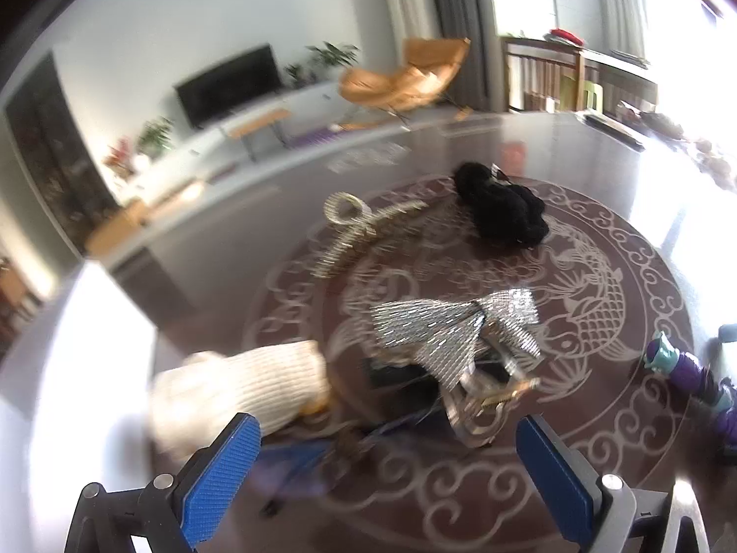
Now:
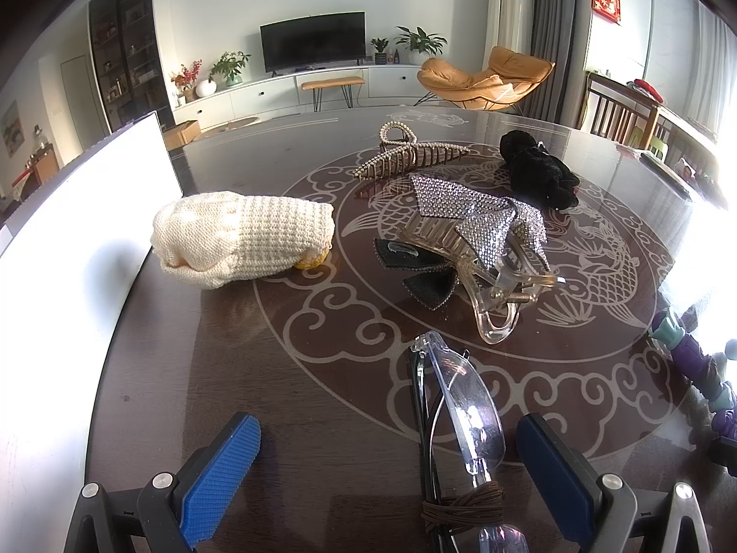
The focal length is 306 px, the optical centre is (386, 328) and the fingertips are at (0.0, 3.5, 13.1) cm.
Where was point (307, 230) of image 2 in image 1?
[296, 383]
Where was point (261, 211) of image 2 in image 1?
[247, 380]
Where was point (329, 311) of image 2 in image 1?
[348, 455]
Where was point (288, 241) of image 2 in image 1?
[281, 401]
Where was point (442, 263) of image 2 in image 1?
[425, 373]
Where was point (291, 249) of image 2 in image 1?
[287, 406]
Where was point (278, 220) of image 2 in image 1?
[264, 385]
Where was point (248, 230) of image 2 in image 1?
[240, 405]
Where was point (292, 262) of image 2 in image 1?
[293, 415]
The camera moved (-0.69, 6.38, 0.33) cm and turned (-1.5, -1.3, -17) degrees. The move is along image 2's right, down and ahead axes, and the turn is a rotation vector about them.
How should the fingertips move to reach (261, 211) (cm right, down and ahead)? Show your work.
In image 1: (247, 380)
Lens distortion: too large to triangulate
Depth by eye ≈ 14.5 cm
Right of the camera ≈ -6.7 cm
Down from the camera ≈ -6.3 cm
Offset = (right, down, depth) - fingertips = (-6.7, -6.3, 14.5) - (0.0, 3.5, 13.1) = (-6.7, -9.8, 1.4) cm
Would closing now pinch that exact spot? no
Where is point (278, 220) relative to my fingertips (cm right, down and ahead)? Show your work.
In image 1: (264, 385)
Lens distortion: too large to triangulate
Depth by eye ≈ 14.8 cm
Right of the camera ≈ -5.8 cm
Down from the camera ≈ -5.8 cm
Offset = (right, down, depth) - fingertips = (-5.8, -5.8, 14.8) - (0.0, 3.5, 13.1) = (-5.8, -9.3, 1.7) cm
Would closing now pinch that exact spot? no
